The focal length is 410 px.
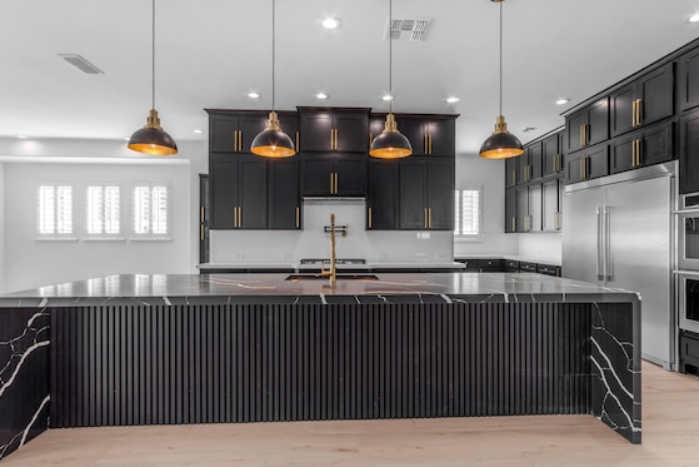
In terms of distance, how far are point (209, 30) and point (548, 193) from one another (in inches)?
194

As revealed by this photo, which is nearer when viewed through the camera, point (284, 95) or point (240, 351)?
point (240, 351)

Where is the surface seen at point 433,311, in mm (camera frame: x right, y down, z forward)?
(535, 493, 2620)

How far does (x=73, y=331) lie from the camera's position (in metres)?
2.49

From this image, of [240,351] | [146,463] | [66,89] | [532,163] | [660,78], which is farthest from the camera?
[532,163]

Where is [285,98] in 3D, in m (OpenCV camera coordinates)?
(-0.72, -1.53, 4.76)

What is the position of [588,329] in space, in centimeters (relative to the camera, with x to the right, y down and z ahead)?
(153, 62, 261)

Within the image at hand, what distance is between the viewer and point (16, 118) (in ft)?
18.4

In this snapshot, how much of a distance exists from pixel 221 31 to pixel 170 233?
4814mm

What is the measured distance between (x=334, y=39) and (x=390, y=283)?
2.03m

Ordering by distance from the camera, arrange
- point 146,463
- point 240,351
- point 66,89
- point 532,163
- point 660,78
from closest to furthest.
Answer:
point 146,463 → point 240,351 → point 660,78 → point 66,89 → point 532,163

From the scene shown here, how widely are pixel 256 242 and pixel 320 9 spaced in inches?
131

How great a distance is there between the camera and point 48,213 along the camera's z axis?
727 cm

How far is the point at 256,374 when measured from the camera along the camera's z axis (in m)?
2.58

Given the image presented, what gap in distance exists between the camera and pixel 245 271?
16.3 feet

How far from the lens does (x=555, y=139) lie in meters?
5.79

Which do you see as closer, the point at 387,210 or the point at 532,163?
the point at 387,210

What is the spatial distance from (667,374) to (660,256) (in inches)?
40.0

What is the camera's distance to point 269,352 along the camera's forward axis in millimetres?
2583

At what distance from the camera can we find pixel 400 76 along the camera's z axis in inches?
161

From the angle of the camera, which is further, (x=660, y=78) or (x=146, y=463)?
(x=660, y=78)

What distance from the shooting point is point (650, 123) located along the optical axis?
375 cm

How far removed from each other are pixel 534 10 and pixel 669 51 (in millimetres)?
1560
